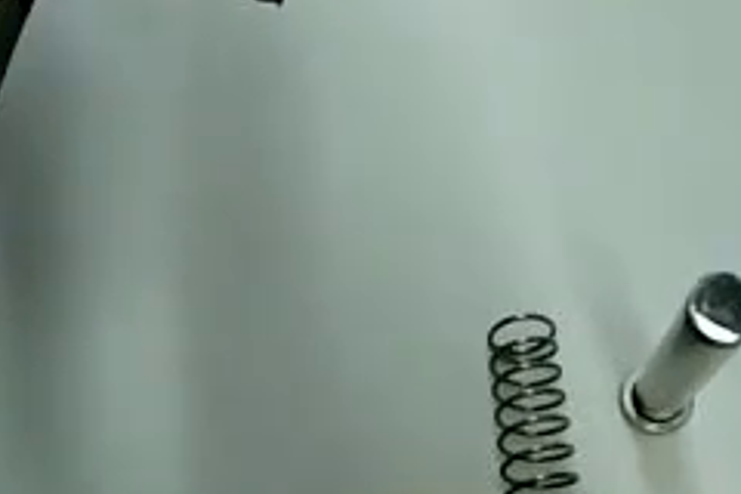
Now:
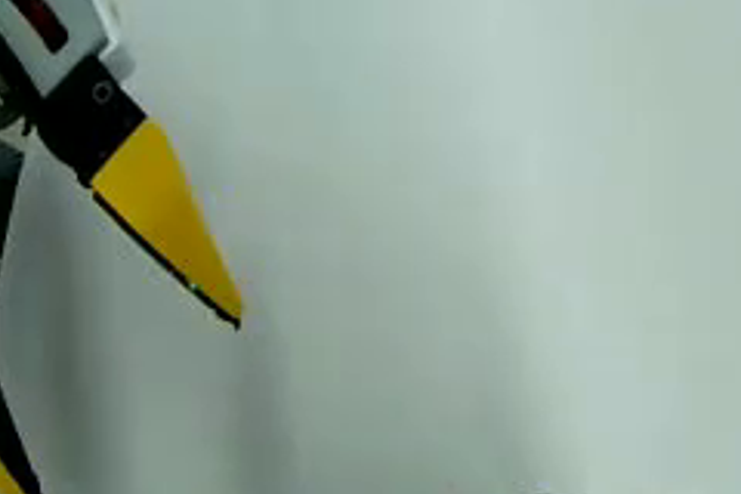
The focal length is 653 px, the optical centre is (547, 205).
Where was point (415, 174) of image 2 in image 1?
[450, 34]
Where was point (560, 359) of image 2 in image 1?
[650, 203]
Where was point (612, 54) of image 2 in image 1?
out of view
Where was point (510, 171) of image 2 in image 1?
[558, 22]
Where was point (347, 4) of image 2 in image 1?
out of view
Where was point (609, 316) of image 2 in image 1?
[698, 153]
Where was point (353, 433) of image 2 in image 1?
[403, 316]
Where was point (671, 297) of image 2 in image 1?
out of view
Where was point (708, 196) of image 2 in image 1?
out of view
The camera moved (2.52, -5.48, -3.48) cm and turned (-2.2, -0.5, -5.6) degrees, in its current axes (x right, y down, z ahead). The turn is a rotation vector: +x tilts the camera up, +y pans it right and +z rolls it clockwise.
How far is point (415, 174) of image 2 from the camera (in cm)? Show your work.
Same point in image 1: (450, 34)
Lens distortion: small
With the camera's turn undone = (450, 34) rotated by (2.2, 0.5, 5.6) degrees = (473, -1)
Disparity in y = -1 - 174 = -175 px
Pixels from centre = -1 - 205 = -206 px
Depth = (focal length * move down - pixels from centre * move ahead) / disparity = (653 * (-5.48) - (-206) * (-3.48)) / (-175) = (-3578.44 - 716.88) / (-175) = -4295.32 / (-175) = 24.5 cm
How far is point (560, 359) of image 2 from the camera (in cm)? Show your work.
Same point in image 1: (650, 203)
Lens distortion: small
With the camera's turn undone = (650, 203) rotated by (2.2, 0.5, 5.6) degrees = (657, 188)
Disparity in y = 188 - 359 = -171 px
Pixels from centre = 188 - 205 = -17 px
Depth = (focal length * move down - pixels from centre * move ahead) / disparity = (653 * (-5.48) - (-17) * (-3.48)) / (-171) = (-3578.44 - 59.16) / (-171) = -3637.6 / (-171) = 21.3 cm
